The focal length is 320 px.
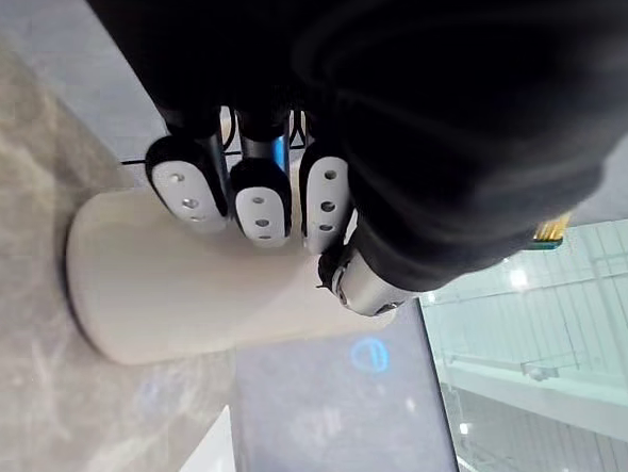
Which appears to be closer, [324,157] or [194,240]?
[324,157]

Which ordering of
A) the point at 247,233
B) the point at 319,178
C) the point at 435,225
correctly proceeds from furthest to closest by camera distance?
the point at 247,233
the point at 319,178
the point at 435,225

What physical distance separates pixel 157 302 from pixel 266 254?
0.040 metres

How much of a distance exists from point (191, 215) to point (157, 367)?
0.085 meters

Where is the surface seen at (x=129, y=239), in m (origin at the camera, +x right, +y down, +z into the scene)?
(-0.061, 0.001, 0.105)

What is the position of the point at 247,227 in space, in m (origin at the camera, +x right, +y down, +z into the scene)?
(-0.022, -0.003, 0.107)

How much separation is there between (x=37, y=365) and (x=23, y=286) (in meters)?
0.020

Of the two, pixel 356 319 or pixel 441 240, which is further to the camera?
pixel 356 319

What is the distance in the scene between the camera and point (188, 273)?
0.106 m

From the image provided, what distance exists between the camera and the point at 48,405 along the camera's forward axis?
77mm

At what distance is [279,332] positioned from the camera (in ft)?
0.398

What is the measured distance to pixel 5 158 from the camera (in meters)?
0.077

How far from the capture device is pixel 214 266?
109 mm

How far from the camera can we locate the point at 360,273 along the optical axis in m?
0.090

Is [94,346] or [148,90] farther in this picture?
[94,346]

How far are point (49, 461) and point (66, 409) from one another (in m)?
0.013

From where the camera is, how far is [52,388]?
79 millimetres

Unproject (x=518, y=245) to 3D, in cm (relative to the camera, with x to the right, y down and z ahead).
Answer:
(4.1, 0.2, 6.4)

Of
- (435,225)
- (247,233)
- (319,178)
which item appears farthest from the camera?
(247,233)

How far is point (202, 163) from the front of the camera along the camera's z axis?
8.7 centimetres

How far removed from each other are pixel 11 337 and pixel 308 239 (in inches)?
3.11

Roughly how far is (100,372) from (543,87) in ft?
0.431

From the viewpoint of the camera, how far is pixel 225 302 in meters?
0.109
